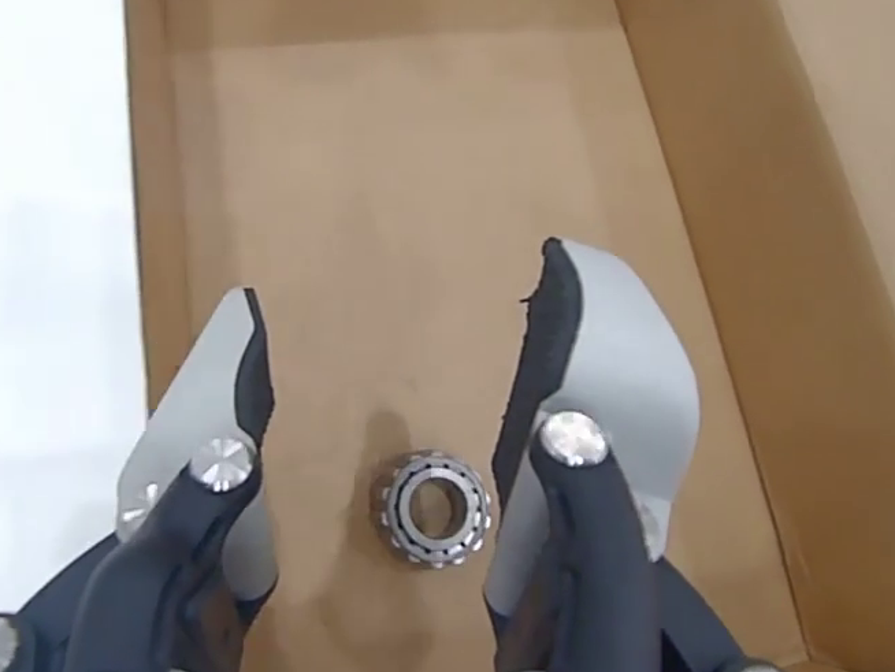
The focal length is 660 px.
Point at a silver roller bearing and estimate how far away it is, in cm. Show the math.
Position in the image: (437, 515)
Edge pixels: (405, 557), (464, 463)
Apparent span = sqrt((464 - 405)^2 + (557 - 463)^2) = 111 px
Real span ≈ 3.4 cm
Depth = focal length * real span / apparent span = 660 * 3.4 / 111 = 20.2 cm
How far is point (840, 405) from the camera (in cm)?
20.3
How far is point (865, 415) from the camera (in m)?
0.196
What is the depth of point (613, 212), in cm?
25.8
